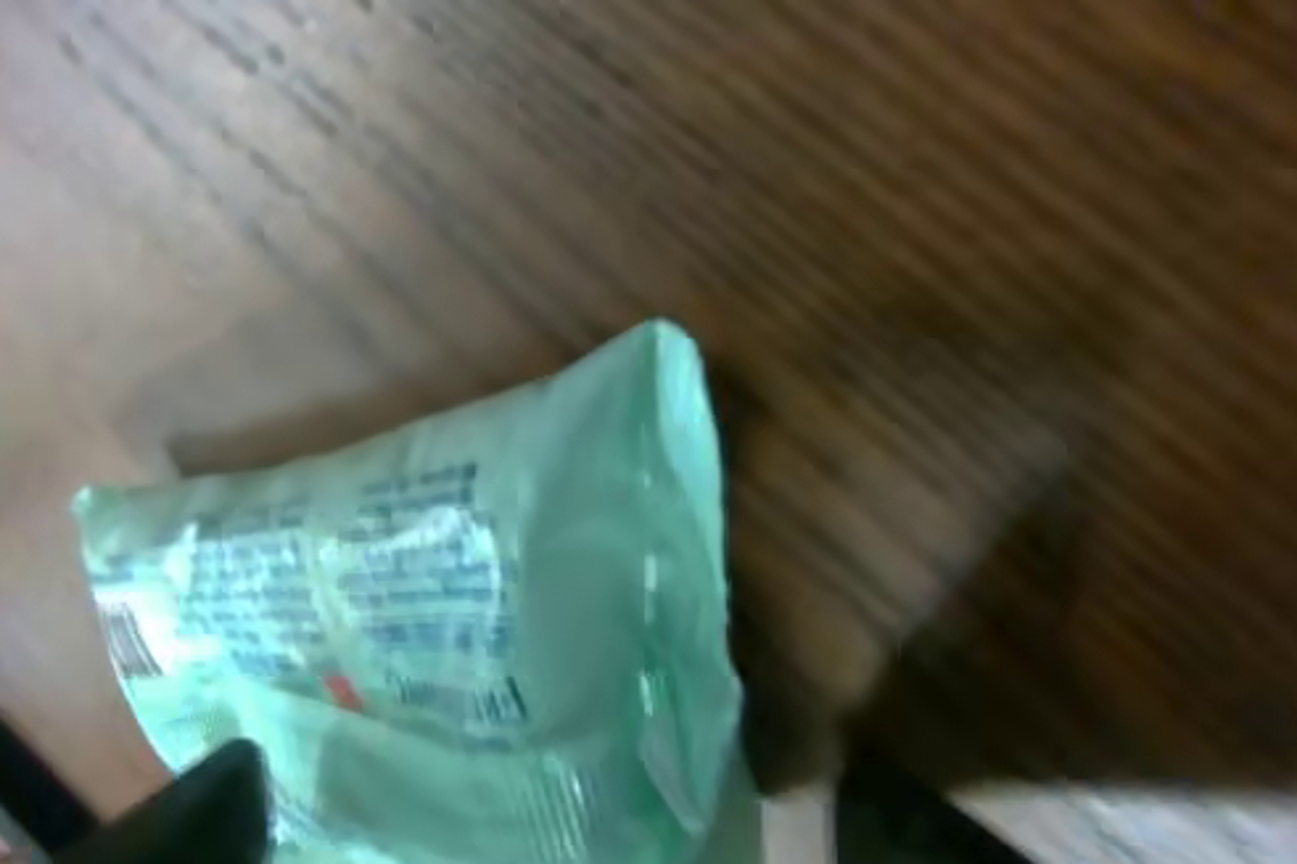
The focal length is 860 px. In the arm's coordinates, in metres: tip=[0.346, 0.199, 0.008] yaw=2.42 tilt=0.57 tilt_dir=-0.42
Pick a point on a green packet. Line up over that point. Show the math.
Green packet: at (416, 606)
Where the gripper would land: (550, 787)
Error right in the image ≈ -0.014 m
Error up in the image ≈ 0.022 m
Image right, in the arm's axes = (cos(yaw), sin(yaw)) = (cos(2.42), sin(2.42)) = (-0.751, 0.661)
Image up, in the arm's axes = (-sin(yaw), cos(yaw)) = (-0.661, -0.751)
Move = error right × image right + error up × image up = -0.014 × (-0.751, 0.661) + 0.022 × (-0.661, -0.751) = (-0.004, -0.026) m
Target = tip + move = (0.346, 0.199) + (-0.004, -0.026) = (0.342, 0.173) m
Length of the move = √((-0.004)² + (-0.026)²) = 0.026 m
Lined up already (within 0.02 m)? 0.026 ≥ 0.02, so no
